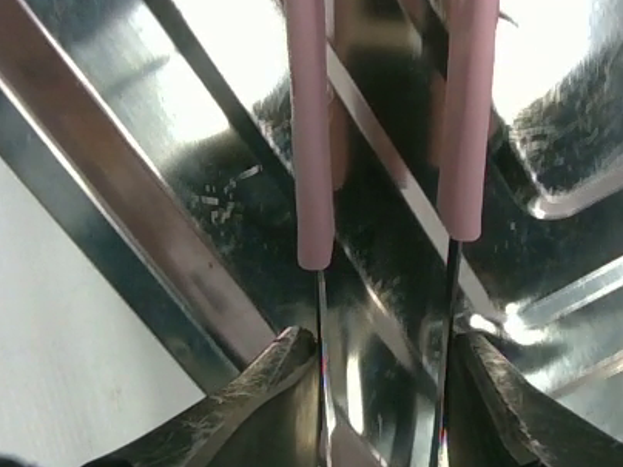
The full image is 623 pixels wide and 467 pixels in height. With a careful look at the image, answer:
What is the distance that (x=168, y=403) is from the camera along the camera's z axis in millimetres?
177

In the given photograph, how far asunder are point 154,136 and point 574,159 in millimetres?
92

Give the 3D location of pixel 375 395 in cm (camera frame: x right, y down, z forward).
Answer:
(1.6, 4.1, 16.7)

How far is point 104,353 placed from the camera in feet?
0.571

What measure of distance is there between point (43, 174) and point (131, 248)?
23 millimetres

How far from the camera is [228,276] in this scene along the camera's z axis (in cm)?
16.1

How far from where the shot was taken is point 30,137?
147mm

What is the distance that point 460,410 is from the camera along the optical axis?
9.2cm

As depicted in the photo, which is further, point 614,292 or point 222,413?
point 614,292

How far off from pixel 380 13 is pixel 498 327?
78 mm

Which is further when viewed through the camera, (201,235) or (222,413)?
(201,235)

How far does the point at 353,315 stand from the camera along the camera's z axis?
161 mm

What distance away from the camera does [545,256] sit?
0.151m

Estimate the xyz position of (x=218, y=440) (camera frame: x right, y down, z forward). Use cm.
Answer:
(-1.1, 2.6, 8.5)

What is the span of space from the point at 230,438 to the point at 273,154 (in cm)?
7.8

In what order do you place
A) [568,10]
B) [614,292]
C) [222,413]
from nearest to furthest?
[222,413] → [568,10] → [614,292]

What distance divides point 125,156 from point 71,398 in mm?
69

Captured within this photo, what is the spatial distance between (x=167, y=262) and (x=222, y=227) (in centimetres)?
1.5

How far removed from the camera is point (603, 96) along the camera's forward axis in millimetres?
137

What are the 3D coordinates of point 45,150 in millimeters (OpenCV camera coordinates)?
(-54, -17, 147)

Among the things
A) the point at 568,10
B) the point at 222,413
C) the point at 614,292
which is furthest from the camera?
the point at 614,292

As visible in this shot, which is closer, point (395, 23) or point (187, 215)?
point (395, 23)

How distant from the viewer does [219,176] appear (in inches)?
6.04
